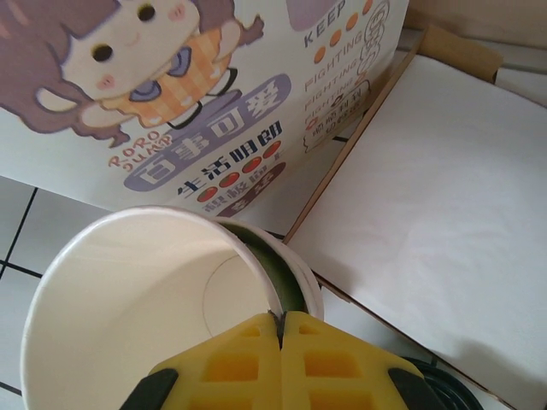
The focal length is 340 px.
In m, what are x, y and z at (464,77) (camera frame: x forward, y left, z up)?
(0.265, -0.151, 0.104)

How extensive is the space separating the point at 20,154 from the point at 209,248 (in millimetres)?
77

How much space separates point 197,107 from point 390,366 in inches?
4.54

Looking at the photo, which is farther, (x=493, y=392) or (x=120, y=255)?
(x=493, y=392)

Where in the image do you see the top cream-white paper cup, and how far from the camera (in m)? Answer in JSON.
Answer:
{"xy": [129, 325], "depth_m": 0.143}

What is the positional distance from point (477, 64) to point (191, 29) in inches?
9.75

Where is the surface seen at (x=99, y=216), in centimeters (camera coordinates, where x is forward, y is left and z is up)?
(32.6, 16.9, -0.8)

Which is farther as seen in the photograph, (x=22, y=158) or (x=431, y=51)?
(x=431, y=51)

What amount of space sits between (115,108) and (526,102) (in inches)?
11.38

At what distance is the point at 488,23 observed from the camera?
0.293m

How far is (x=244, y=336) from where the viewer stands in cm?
7.7

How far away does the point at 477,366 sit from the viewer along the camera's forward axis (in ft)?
0.757

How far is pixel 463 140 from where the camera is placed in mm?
257

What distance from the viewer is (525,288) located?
0.234m

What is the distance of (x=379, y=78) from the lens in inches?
10.54

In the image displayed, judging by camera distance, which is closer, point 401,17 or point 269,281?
point 269,281

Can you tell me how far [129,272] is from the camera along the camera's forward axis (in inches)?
5.32

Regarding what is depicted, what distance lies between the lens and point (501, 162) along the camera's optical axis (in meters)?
0.250
